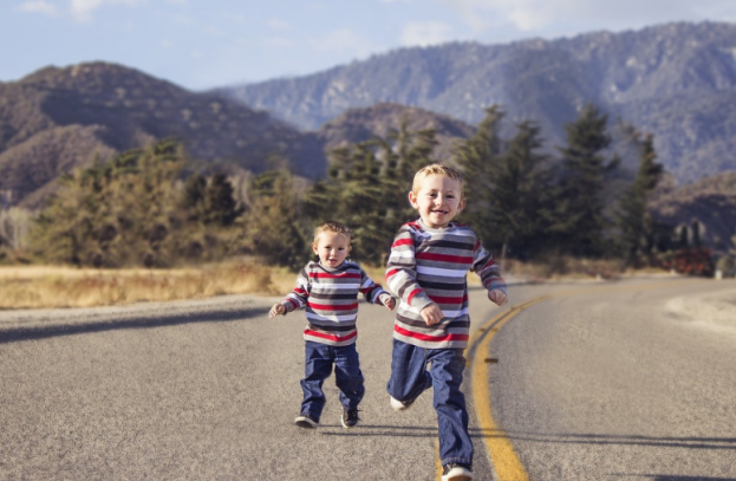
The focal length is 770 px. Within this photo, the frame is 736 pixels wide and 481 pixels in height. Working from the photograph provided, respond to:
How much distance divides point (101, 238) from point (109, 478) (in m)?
43.5

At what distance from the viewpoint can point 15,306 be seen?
15533mm

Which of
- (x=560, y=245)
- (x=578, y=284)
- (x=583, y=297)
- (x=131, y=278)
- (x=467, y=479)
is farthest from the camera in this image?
(x=560, y=245)

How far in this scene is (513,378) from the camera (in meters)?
7.10

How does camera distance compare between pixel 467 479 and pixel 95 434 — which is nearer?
pixel 467 479

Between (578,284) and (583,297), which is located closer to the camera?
(583,297)

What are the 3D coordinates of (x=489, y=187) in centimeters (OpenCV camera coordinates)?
(816, -357, 5189)

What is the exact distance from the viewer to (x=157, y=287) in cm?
1791

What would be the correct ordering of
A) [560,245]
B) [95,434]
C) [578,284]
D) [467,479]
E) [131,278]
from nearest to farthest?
[467,479] < [95,434] < [131,278] < [578,284] < [560,245]

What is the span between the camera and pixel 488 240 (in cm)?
4873

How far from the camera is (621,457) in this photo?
430cm

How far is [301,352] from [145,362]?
175 centimetres

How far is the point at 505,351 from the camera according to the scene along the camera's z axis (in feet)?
29.9

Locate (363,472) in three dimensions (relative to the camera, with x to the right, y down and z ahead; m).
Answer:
(-0.02, 1.14, 3.81)

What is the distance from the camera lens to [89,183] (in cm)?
4566

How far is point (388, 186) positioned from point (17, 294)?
2272cm

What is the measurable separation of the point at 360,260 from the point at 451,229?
30.1 meters

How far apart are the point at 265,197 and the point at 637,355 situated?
78.5 feet

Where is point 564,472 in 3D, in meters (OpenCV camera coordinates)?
(1.00, 1.18, 3.94)

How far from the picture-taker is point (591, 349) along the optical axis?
999 cm

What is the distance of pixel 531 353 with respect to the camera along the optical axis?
907 centimetres

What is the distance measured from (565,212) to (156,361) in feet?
171
